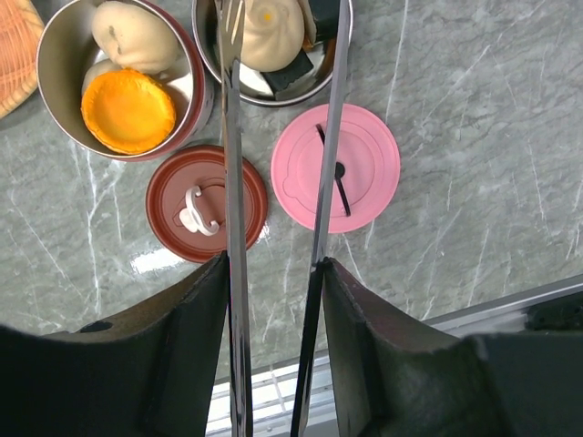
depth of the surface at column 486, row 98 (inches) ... 13.5
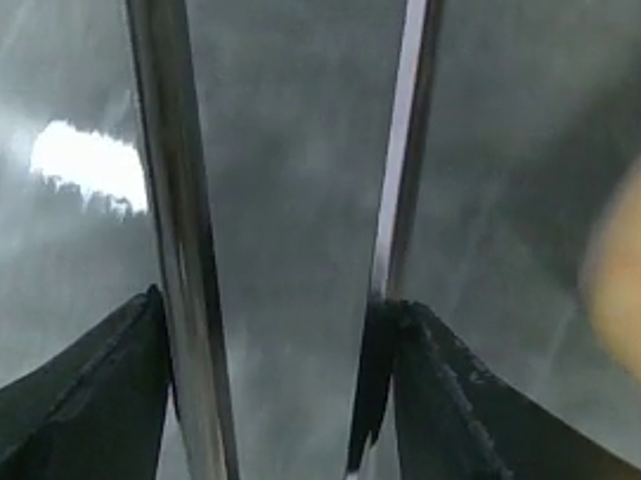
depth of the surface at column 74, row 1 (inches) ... 6.3
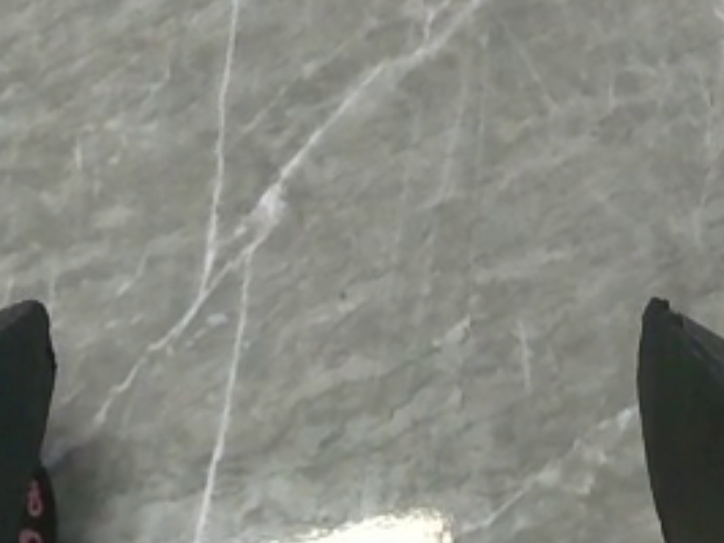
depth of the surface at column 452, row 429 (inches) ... 16.6
